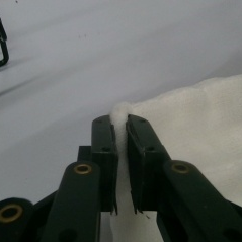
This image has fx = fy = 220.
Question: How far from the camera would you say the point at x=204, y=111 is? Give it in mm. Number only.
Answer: 118

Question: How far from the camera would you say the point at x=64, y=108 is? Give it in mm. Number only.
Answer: 158

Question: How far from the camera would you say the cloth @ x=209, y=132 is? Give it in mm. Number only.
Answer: 120

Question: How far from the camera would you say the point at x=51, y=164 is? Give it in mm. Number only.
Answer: 134

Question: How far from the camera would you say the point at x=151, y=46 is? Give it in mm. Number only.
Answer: 219

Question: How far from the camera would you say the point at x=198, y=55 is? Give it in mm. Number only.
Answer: 226

